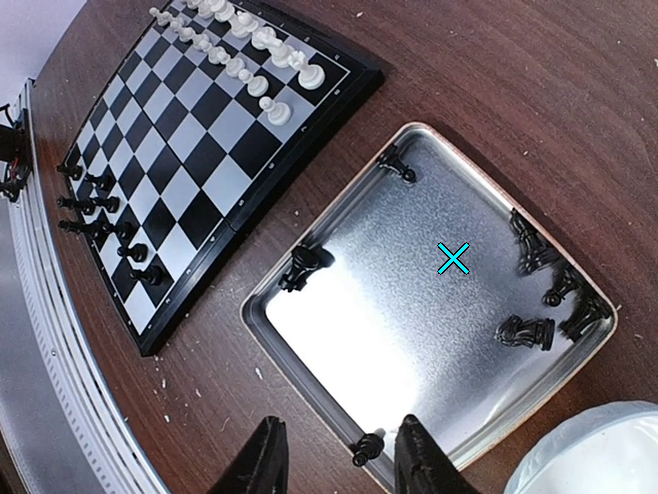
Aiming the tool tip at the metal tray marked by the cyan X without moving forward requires 7 centimeters to the right and 0 centimeters up.
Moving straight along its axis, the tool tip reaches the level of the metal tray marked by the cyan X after 11 centimeters.
